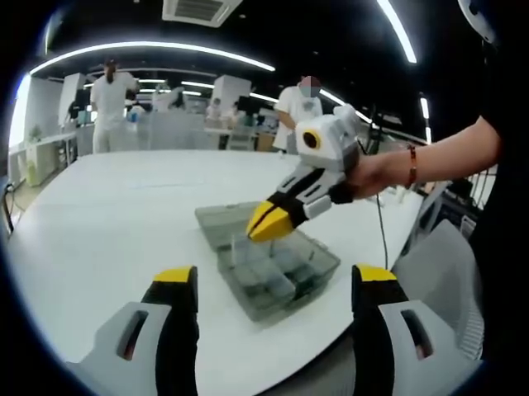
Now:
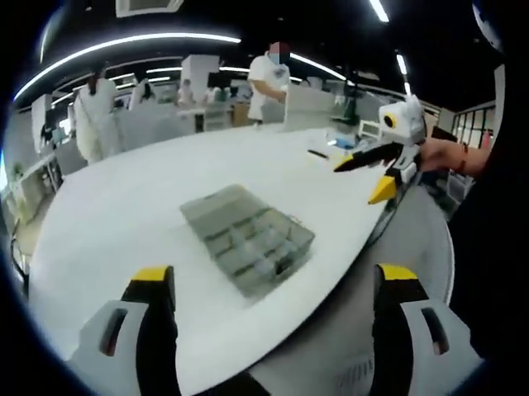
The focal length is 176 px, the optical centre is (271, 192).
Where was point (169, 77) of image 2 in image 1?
[200, 93]
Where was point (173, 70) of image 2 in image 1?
[205, 87]
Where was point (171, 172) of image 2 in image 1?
[191, 179]
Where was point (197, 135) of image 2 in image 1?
[221, 152]
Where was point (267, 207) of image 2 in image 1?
hidden
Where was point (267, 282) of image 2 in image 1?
[281, 307]
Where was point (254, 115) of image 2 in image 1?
[279, 144]
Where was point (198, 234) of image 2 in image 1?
[210, 242]
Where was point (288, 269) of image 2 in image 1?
[306, 296]
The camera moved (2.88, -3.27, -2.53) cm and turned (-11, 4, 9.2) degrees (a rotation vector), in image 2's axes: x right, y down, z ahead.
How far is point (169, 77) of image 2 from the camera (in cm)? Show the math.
In image 1: (200, 93)
Lens distortion: too large to triangulate
Depth by eye ≈ 332.1 cm
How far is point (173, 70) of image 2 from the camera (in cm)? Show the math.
In image 1: (205, 87)
Lens distortion: too large to triangulate
Depth by eye ≈ 327.3 cm
